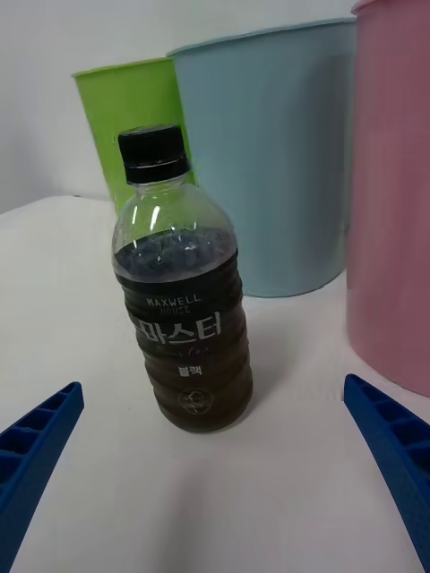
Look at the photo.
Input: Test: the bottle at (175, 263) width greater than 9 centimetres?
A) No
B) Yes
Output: A
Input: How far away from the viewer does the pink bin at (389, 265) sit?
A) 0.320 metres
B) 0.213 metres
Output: B
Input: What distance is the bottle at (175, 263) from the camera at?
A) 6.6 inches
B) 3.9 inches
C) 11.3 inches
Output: A
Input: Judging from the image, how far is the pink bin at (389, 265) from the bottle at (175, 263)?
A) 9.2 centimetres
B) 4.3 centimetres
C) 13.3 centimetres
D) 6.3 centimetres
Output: C
